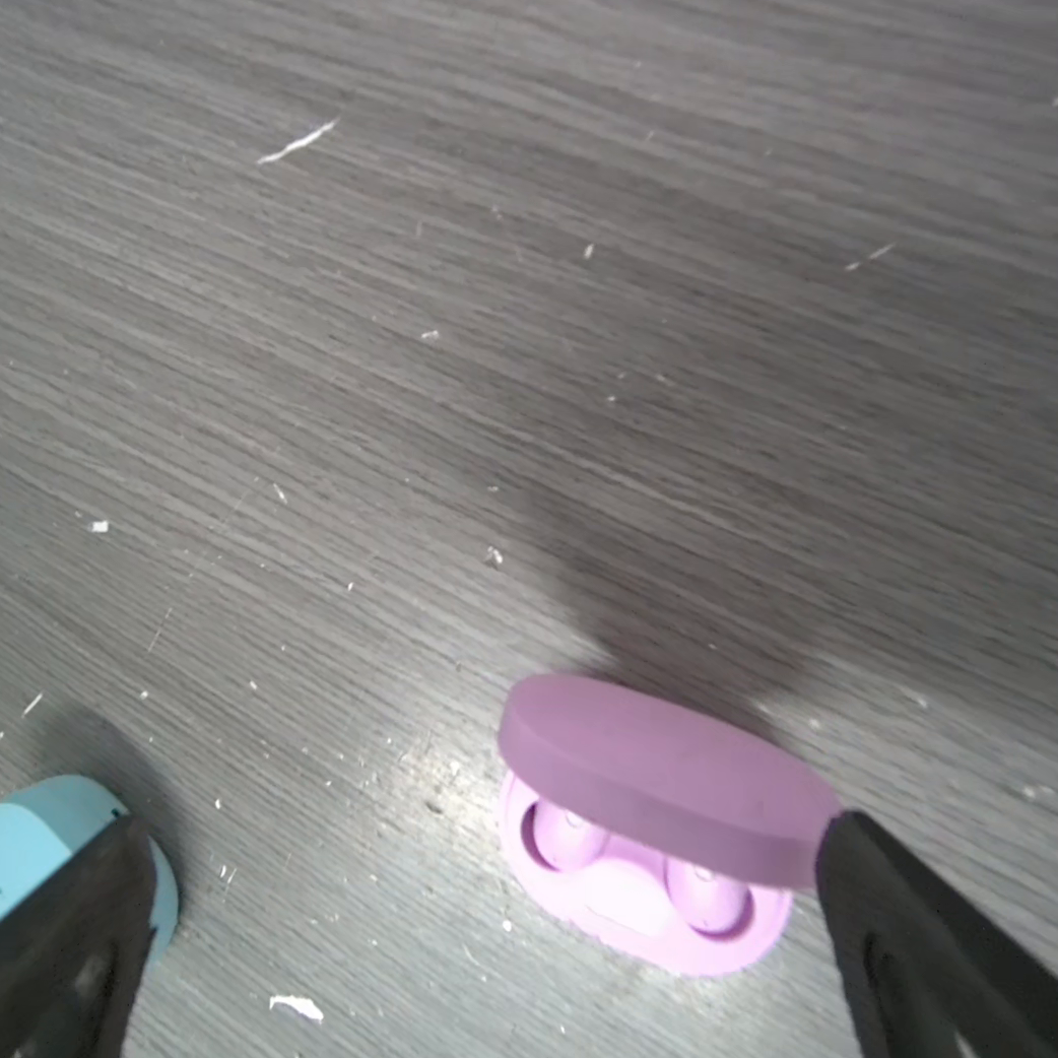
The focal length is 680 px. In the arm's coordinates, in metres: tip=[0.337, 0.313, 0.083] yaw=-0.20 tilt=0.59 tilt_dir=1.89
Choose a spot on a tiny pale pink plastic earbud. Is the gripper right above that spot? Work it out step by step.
Tiny pale pink plastic earbud: at (709, 898)
Spot straight below the gripper: (538, 792)
Gap right in the image ~ 0.026 m
Gap up in the image ~ -0.024 m
Image right, in the arm's axes = (cos(yaw), sin(yaw)) = (cos(-0.20), sin(-0.20)) = (0.980, -0.199)
Image up, in the arm's axes = (-sin(yaw), cos(yaw)) = (0.199, 0.980)
Move = gap right * image right + gap up * image up = 0.026 * (0.980, -0.199) + (-0.024) * (0.199, 0.980) = (0.021, -0.029) m
Target = tip + move = (0.337, 0.313) + (0.021, -0.029) = (0.358, 0.284) m
Length of the move = sqrt(0.021**2 + (-0.029)**2) = 0.036 m
Lined up (within 0.02 m)? 0.036 >= 0.02, so no
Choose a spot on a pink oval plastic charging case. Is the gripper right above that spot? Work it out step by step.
Pink oval plastic charging case: at (661, 817)
Spot straight below the gripper: (538, 792)
Gap right in the image ~ 0.020 m
Gap up in the image ~ -0.001 m
Image right, in the arm's axes = (cos(yaw), sin(yaw)) = (cos(-0.20), sin(-0.20)) = (0.980, -0.199)
Image up, in the arm's axes = (-sin(yaw), cos(yaw)) = (0.199, 0.980)
Move = gap right * image right + gap up * image up = 0.020 * (0.980, -0.199) + (-0.001) * (0.199, 0.980) = (0.019, -0.005) m
Target = tip + move = (0.337, 0.313) + (0.019, -0.005) = (0.356, 0.308) m
Length of the move = sqrt(0.019**2 + (-0.005)**2) = 0.01965 m
Lined up (within 0.02 m)? 0.01965 < 0.02, so yes
